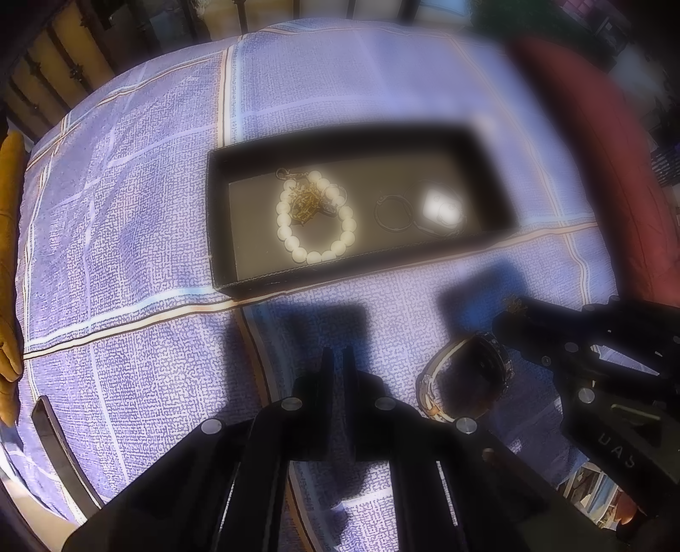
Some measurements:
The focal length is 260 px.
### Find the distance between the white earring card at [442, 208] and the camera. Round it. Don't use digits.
nineteen centimetres

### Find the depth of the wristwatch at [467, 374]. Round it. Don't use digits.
seventeen centimetres

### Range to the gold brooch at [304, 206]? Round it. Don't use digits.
eighteen centimetres

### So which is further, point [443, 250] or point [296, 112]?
point [296, 112]

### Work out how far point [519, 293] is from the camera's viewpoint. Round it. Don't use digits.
nineteen centimetres

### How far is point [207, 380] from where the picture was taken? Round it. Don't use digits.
fifteen centimetres

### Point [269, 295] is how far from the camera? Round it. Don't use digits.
seventeen centimetres

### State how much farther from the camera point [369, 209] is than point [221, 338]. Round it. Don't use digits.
three centimetres

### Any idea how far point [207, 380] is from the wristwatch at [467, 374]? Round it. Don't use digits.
eighteen centimetres

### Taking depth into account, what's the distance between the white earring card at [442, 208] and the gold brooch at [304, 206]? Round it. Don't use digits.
eleven centimetres

